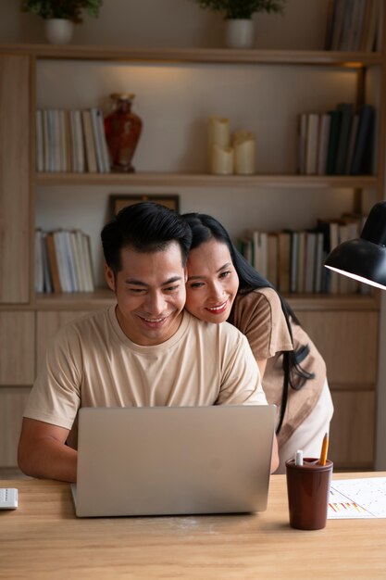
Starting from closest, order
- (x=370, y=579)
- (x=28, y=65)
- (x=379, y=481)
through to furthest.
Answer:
(x=370, y=579) < (x=379, y=481) < (x=28, y=65)

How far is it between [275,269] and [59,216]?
3.56 feet

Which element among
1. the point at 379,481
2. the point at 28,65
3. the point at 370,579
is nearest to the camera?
the point at 370,579

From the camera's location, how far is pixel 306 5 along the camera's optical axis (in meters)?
4.48

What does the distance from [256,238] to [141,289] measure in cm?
232

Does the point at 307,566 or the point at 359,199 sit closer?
the point at 307,566

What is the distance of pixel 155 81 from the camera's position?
4473mm

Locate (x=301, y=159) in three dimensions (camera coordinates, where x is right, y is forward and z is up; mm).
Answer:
(522, 4449, 627)

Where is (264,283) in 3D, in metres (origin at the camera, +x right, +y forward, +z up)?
(0.20, 2.61, 0.02)

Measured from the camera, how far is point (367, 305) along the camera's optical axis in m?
4.29

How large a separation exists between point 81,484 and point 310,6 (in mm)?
3335

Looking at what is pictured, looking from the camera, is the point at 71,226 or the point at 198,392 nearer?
the point at 198,392

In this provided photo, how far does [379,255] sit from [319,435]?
1223 millimetres

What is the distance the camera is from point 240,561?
1.59m

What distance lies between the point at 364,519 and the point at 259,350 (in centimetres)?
79

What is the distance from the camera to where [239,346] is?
2.23 meters

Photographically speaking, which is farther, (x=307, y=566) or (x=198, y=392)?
(x=198, y=392)

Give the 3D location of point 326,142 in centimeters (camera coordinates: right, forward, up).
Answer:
(64, 440, 70)

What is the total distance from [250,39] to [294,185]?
2.30ft

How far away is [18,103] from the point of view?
13.4 feet

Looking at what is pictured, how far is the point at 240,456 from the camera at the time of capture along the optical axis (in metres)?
1.78

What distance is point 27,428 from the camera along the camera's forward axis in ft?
6.91

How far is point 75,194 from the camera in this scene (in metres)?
4.52
